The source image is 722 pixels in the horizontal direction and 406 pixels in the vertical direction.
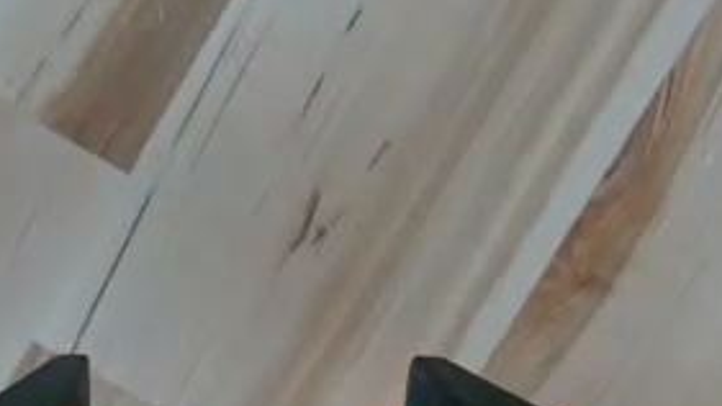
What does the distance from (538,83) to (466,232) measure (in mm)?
34

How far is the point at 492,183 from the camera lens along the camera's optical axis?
187mm

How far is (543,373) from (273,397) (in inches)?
2.38

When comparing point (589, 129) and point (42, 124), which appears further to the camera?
point (589, 129)

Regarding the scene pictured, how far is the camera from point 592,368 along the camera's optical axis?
0.197 m

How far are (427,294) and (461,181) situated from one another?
25 millimetres

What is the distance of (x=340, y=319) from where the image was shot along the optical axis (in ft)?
0.590

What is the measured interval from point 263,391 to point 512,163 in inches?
2.83

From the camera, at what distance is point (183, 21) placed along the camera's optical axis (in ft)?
0.544

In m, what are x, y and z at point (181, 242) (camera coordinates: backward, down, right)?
(-0.169, 0.008, -0.037)

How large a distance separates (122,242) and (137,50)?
0.128 feet

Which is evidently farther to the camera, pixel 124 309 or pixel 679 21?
pixel 679 21

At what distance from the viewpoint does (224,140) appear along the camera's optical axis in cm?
17.0

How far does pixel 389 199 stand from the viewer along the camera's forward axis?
0.181 meters

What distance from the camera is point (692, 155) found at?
199 mm

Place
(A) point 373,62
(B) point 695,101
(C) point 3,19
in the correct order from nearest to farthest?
(C) point 3,19 < (A) point 373,62 < (B) point 695,101

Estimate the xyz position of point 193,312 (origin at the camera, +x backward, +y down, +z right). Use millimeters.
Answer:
(-171, 23, -35)

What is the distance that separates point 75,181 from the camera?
162 mm

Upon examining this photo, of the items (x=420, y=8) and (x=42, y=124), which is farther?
(x=420, y=8)

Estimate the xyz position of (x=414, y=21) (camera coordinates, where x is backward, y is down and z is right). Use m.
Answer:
(-0.179, -0.037, 0.010)

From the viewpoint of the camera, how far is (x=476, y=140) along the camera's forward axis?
7.29 inches

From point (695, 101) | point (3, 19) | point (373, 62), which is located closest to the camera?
point (3, 19)

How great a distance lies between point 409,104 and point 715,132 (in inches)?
2.70
